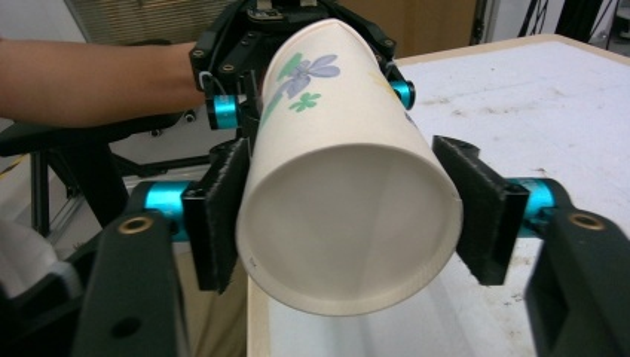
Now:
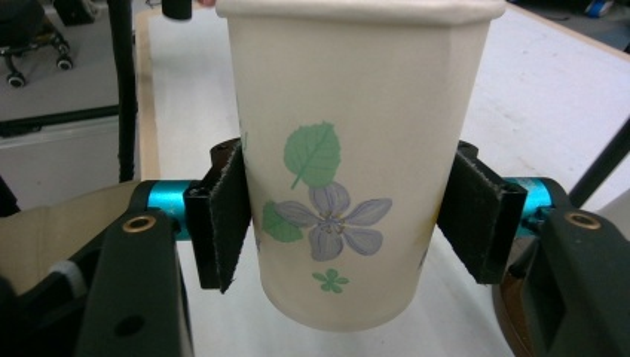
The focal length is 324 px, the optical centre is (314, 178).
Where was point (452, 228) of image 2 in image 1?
on the gripper
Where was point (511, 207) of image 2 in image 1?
on the gripper
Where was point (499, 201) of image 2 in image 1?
on the gripper
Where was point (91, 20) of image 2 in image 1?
hidden
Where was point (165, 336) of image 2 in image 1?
on the gripper
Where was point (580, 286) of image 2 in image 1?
on the gripper
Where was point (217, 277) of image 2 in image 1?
on the gripper
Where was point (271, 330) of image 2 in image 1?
out of view
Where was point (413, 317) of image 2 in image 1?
out of view
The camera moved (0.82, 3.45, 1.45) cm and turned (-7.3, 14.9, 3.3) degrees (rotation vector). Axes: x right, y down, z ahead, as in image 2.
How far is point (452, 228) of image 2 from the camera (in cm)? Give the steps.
Match in image 1: it moves with the camera, so can't triangulate
Depth ≈ 9.1 cm
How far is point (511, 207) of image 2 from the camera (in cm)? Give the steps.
Match in image 1: it moves with the camera, so can't triangulate
Depth ≈ 7.0 cm
